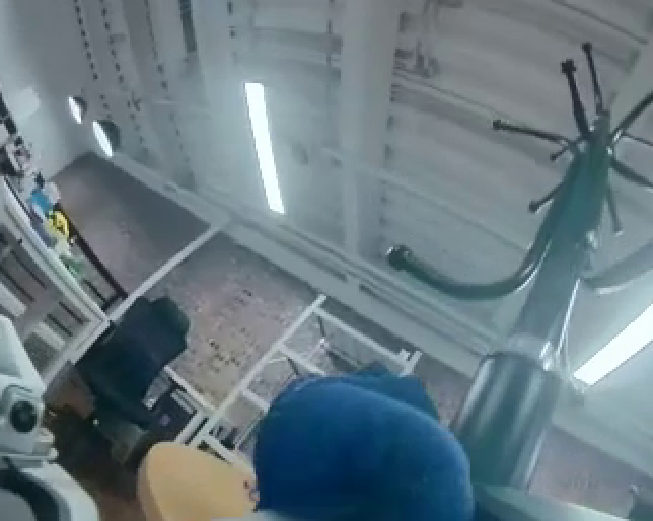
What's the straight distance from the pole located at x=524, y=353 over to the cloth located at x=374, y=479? 0.1 metres
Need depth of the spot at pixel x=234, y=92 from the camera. 3.2 metres
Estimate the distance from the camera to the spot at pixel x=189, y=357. 3.1 metres
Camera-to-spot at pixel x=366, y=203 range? 2.8 metres
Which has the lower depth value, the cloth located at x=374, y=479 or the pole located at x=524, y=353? the cloth
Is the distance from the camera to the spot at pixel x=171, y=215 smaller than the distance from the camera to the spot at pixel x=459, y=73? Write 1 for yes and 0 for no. 0
